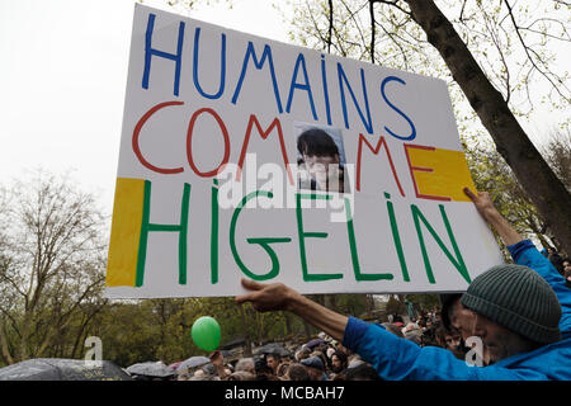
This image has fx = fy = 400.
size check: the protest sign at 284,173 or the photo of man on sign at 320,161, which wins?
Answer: the protest sign
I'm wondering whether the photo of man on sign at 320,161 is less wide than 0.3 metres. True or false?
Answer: true
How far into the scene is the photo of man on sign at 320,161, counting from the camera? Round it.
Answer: 1.3 metres
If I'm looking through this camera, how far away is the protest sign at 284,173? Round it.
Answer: 1.2 metres
